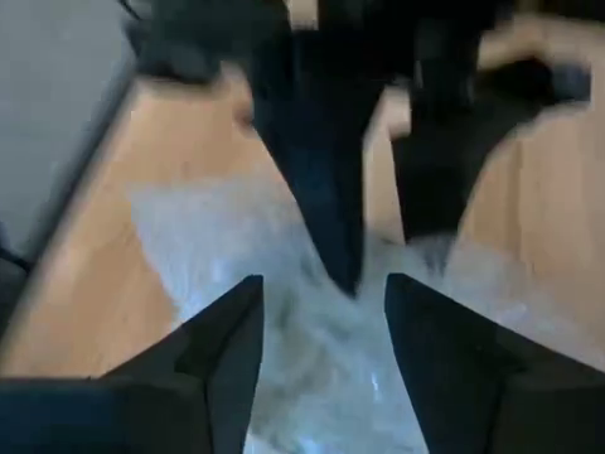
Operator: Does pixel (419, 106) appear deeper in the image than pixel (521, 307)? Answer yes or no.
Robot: No
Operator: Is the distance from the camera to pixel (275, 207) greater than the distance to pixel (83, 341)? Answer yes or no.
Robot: Yes
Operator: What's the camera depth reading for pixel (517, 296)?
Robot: Approx. 267mm
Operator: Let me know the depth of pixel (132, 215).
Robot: Approx. 280mm
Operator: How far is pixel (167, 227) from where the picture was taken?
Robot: Approx. 276mm
